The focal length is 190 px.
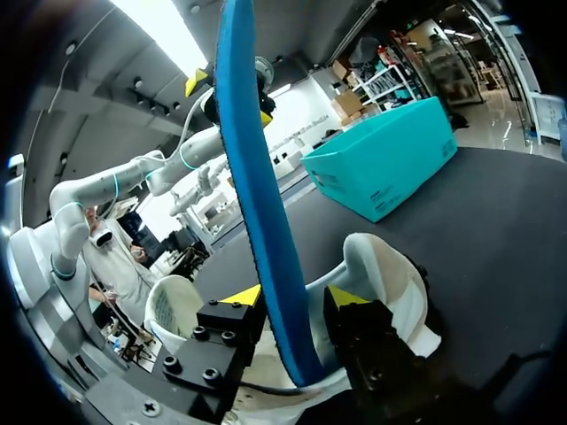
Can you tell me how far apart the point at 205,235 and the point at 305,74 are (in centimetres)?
471.6

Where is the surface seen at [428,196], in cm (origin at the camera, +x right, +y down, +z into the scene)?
(23.3, -3.9, 26.7)

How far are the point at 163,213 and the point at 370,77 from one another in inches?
242.07

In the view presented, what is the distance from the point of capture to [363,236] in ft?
0.341

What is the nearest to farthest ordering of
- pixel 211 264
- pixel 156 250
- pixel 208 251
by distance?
pixel 211 264 → pixel 208 251 → pixel 156 250

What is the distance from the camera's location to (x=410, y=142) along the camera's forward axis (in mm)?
272

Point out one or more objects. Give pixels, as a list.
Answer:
- insole (266, 212)

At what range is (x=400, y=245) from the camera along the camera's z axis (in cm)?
23.0

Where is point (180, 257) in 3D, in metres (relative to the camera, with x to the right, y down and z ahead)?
(-1.358, 0.460, 1.852)

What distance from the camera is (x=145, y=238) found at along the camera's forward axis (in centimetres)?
204.9

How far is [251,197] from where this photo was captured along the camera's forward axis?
0.074 meters

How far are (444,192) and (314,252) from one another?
0.885ft

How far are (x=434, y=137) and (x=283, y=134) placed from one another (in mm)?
4503

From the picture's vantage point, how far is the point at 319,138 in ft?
14.519

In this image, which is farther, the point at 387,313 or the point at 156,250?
the point at 156,250

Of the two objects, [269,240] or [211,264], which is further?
[211,264]

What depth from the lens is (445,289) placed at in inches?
5.23

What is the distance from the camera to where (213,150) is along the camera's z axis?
473 mm
